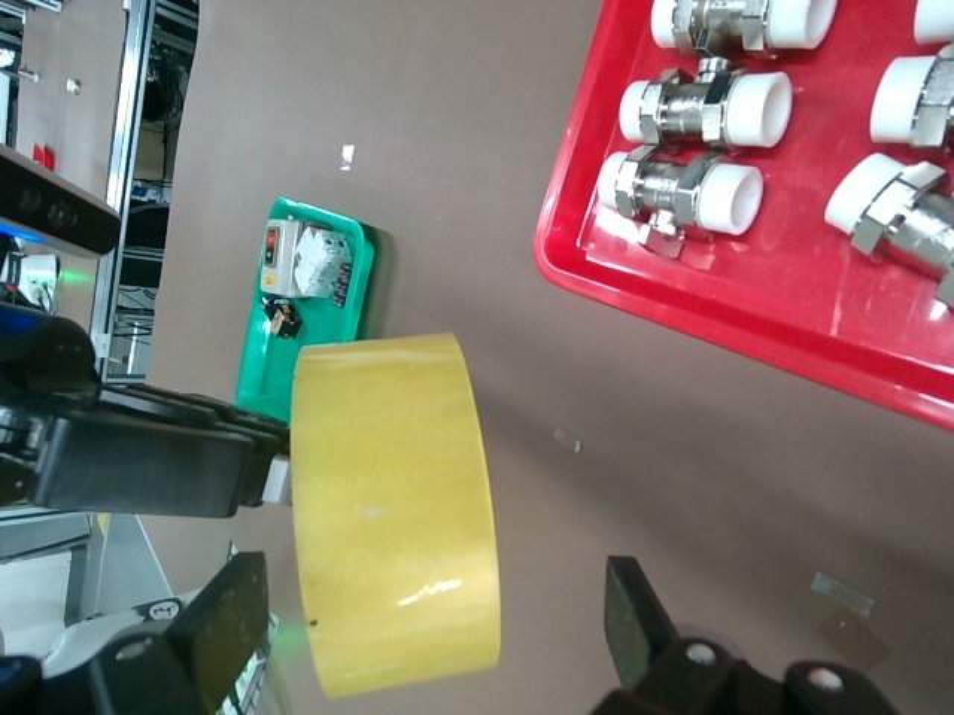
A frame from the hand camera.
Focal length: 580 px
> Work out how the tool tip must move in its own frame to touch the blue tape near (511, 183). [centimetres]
Not in frame.
